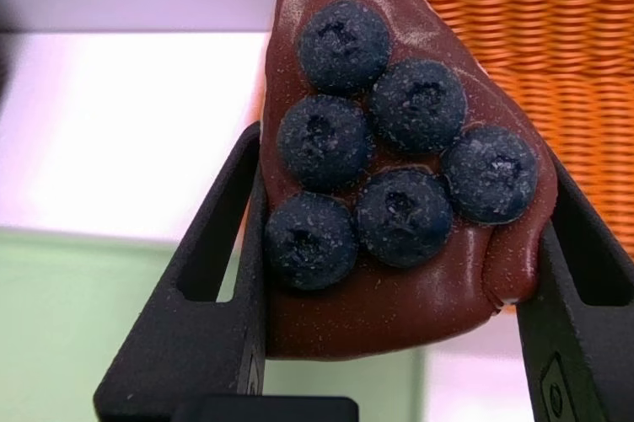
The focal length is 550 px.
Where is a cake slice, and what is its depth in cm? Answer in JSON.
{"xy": [408, 171], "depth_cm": 9.1}
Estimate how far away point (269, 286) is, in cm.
9.9
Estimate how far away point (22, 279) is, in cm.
33.4
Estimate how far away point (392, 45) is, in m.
0.101
